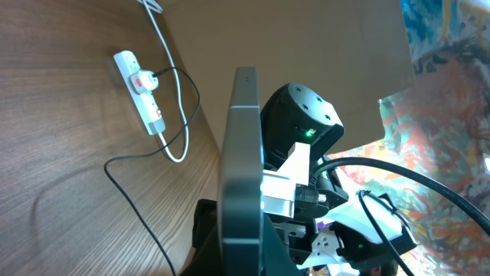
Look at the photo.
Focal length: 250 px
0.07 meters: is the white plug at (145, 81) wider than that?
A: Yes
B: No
B
